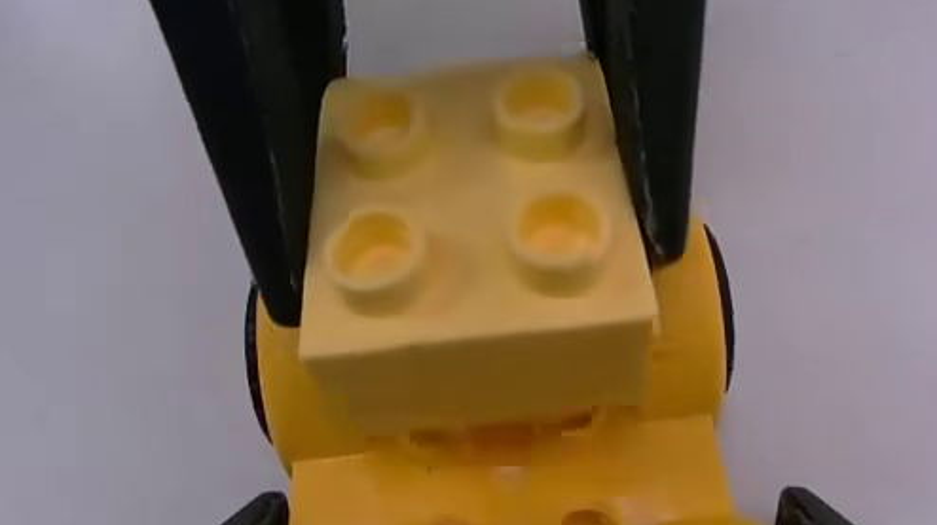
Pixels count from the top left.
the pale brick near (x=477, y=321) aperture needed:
3.3cm.
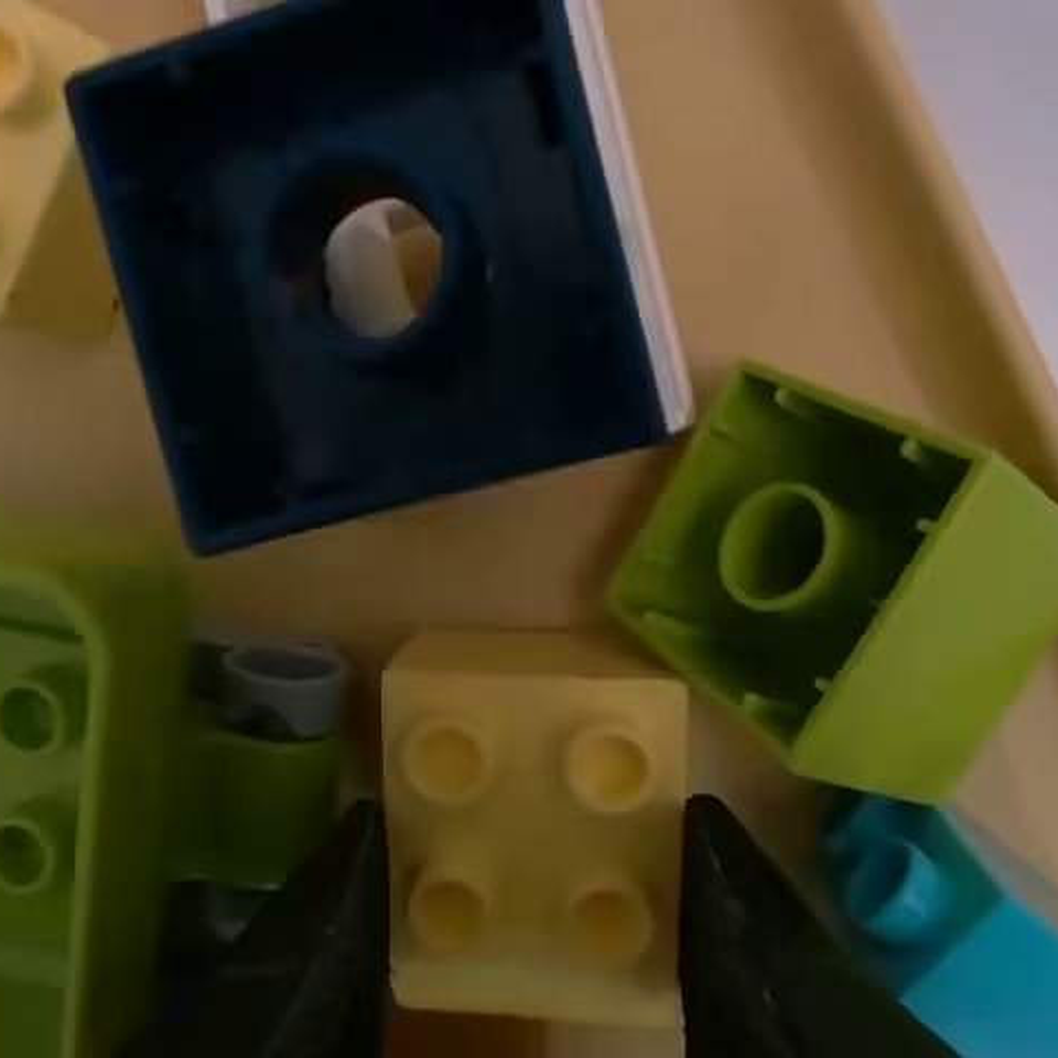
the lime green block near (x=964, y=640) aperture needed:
4.2cm.
